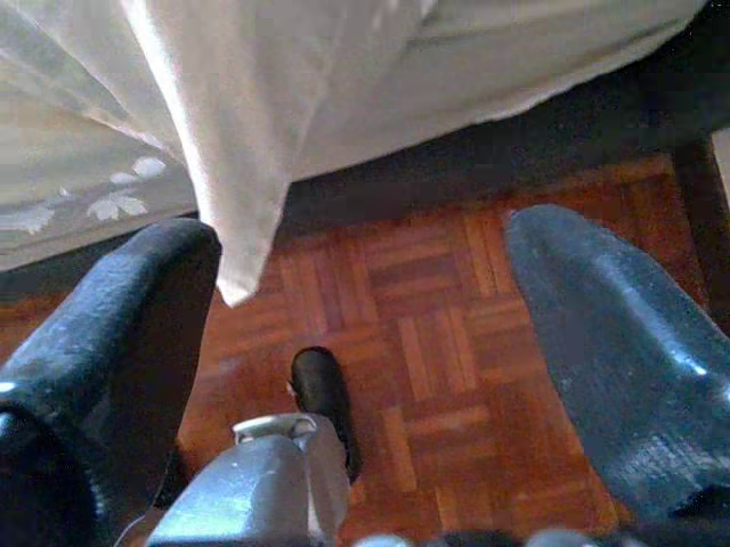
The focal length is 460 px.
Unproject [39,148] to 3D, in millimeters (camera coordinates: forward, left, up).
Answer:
(248, 176, 64)

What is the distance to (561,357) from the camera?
0.079 meters

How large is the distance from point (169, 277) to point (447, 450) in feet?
2.331

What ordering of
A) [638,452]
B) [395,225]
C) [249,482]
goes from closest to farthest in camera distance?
[638,452] → [249,482] → [395,225]

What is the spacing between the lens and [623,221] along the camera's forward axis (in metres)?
0.712

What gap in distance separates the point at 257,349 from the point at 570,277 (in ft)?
2.208

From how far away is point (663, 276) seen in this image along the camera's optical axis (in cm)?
6.6

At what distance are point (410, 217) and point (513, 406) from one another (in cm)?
32.9

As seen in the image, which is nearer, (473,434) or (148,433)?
(148,433)

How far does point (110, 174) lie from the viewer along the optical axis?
0.280 m

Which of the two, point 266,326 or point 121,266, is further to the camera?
point 266,326

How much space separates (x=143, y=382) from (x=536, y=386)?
2.367 ft

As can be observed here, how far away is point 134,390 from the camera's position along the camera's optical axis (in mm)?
63

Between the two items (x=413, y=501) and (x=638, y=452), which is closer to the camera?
(x=638, y=452)

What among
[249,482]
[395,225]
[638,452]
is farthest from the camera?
[395,225]

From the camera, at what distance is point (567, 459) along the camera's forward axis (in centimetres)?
70.3

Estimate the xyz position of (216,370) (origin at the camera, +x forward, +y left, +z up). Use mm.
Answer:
(706, 228, -157)

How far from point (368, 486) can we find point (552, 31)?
65.7 centimetres

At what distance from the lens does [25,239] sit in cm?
32.5

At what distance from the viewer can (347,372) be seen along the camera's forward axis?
0.706m

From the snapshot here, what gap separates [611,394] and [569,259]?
22mm

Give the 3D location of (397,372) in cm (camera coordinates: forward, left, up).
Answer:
(70.6, -4.9, -15.9)

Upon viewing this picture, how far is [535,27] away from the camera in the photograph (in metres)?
0.254
